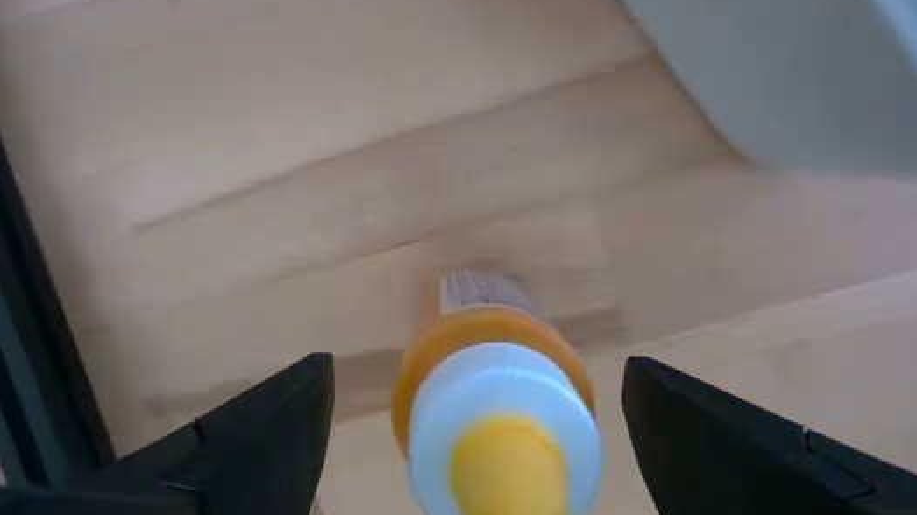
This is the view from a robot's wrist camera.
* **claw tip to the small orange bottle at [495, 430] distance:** 37 mm.
